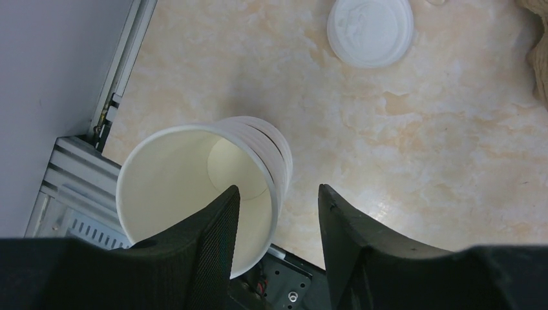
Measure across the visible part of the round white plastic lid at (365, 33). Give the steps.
Actual size ≈ 9.4 cm
Opposite edges: (327, 33), (412, 33)
Size in pixels = 412 − 327 = 85 px
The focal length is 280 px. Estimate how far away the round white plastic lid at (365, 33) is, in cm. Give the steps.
Distance = focal length × actual size ÷ size in pixels = 280 × 9.4 ÷ 85 = 31.0 cm
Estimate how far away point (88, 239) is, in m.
0.414
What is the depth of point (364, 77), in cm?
34.2
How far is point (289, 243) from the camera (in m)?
0.392
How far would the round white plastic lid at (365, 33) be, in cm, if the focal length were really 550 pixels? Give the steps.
Distance = focal length × actual size ÷ size in pixels = 550 × 9.4 ÷ 85 = 60.8 cm
